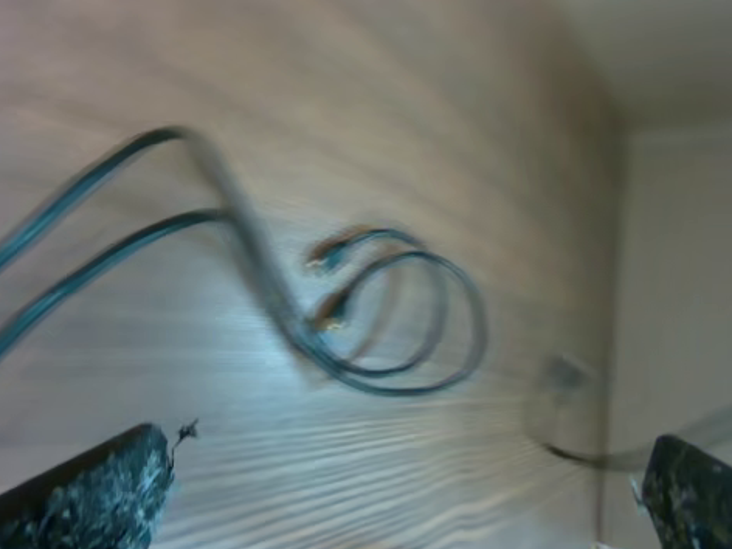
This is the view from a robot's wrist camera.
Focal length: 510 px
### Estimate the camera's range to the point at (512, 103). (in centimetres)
From where the picture was taken, the point at (512, 103) is about 53.7 centimeters away.

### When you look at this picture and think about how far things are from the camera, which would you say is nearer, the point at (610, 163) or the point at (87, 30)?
Of the point at (610, 163) and the point at (87, 30), nearest the camera position is the point at (87, 30).

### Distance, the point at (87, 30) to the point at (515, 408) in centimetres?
Going straight from the point at (87, 30) to the point at (515, 408) covers 52.2 centimeters.

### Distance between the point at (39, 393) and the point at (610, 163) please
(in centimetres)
The straight-line distance between the point at (39, 393) and the point at (610, 163) is 85.2 centimeters.

